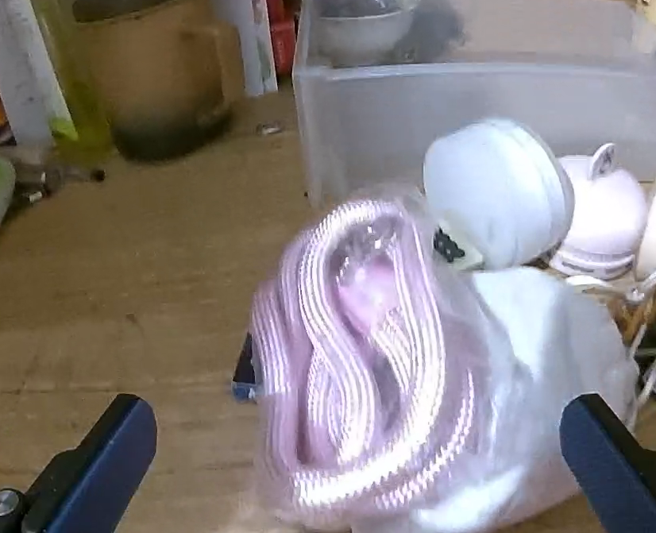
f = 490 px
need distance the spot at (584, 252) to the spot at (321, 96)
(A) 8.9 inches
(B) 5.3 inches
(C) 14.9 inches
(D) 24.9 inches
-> (B)
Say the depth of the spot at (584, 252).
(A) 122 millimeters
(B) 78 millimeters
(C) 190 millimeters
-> (C)
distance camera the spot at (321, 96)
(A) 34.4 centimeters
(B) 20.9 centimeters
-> (B)
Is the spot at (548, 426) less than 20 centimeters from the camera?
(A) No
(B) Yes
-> (B)
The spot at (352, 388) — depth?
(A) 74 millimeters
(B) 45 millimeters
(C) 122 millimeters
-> (C)
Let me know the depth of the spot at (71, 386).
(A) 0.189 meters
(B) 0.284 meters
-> (A)
